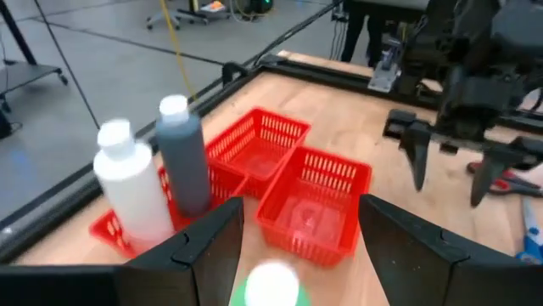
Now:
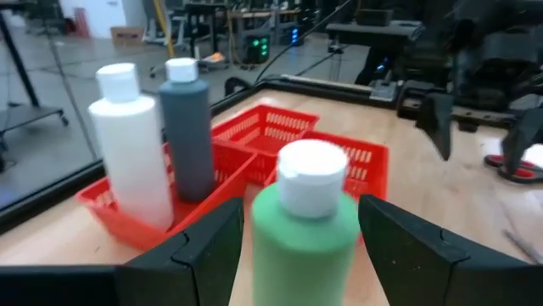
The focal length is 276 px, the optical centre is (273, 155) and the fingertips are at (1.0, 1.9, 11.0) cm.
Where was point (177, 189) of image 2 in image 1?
[176, 206]
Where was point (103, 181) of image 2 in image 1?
[110, 213]
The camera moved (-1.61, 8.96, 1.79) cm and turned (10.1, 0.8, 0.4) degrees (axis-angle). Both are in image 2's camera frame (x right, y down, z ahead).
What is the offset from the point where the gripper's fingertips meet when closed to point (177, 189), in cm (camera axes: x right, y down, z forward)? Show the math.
Same point in image 1: (176, 206)
Lens distortion: small
Corrected for the turn = (176, 206) rotated by (-10.1, -0.8, -0.4) degrees = (167, 260)
Disparity in y = 260 - 189 = 71 px
Pixels from centre = 260 - 155 = 105 px
Depth = (focal length · move down - pixels from centre · move ahead) / disparity = (276 · 8.96 - 105 · 1.79) / 71 = (2472.96 - 187.95) / 71 = 2285.01 / 71 = 32.2 cm
Right of the camera = (x - centre x) · depth / focal length = (177 - 273) · 32.2 / 276 = -11.2 cm
Down from the camera = (y - centre y) · depth / focal length = (189 - 155) · 32.2 / 276 = 4.0 cm
From the fingertips = (right, down, depth) - fingertips = (-11.2, 4.0, 32.2) - (1.0, 1.9, 11.0) = (-12.2, 2.1, 21.2) cm
Between the fingers? no
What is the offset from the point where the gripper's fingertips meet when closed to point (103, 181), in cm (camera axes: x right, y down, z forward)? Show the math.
Same point in image 1: (110, 213)
Lens distortion: small
Corrected for the turn = (110, 213) rotated by (-10.1, -0.8, -0.4) degrees = (96, 268)
Disparity in y = 268 - 181 = 87 px
Pixels from centre = 268 - 155 = 113 px
Depth = (focal length · move down - pixels from centre · move ahead) / disparity = (276 · 8.96 - 113 · 1.79) / 87 = (2472.96 - 202.27) / 87 = 2270.69 / 87 = 26.1 cm
Right of the camera ≈ -16.3 cm
Down from the camera ≈ 2.5 cm
From the fingertips = (right, down, depth) - fingertips = (-16.3, 2.5, 26.1) - (1.0, 1.9, 11.0) = (-17.3, 0.6, 15.1) cm
Between the fingers? no
